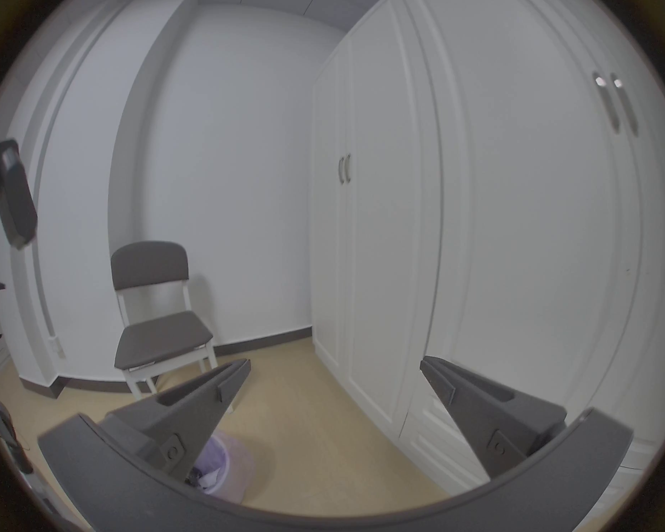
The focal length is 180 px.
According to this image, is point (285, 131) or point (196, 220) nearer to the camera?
point (196, 220)

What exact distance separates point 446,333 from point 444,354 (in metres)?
0.057

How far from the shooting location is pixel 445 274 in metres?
0.376

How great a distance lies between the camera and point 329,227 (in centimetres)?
84.5

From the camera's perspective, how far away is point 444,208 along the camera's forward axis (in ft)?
1.178

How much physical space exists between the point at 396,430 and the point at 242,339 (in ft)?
3.510

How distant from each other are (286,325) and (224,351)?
1.552 feet

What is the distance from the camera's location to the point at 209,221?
960 millimetres

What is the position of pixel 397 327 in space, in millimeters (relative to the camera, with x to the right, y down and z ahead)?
(194, 181, 520)

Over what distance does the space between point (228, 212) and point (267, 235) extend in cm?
28.2

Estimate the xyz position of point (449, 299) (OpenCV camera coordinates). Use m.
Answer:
(0.262, 0.075, 0.371)

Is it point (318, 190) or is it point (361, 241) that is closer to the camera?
point (361, 241)

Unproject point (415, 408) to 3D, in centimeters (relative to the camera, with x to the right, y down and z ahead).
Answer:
(25.2, 43.2, 44.6)

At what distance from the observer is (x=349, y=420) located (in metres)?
0.679

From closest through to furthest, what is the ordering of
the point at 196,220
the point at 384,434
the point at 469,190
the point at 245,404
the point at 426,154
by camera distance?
1. the point at 469,190
2. the point at 426,154
3. the point at 384,434
4. the point at 245,404
5. the point at 196,220

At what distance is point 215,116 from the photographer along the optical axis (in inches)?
33.24

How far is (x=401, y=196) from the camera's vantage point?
18.31 inches

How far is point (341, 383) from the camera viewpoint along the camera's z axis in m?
0.904

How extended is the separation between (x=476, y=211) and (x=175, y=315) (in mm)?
1161

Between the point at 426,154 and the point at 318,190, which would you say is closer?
the point at 426,154

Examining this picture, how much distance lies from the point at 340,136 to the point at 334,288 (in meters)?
0.663

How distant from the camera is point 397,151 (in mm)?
449

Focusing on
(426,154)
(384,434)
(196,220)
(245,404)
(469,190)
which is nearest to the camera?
(469,190)
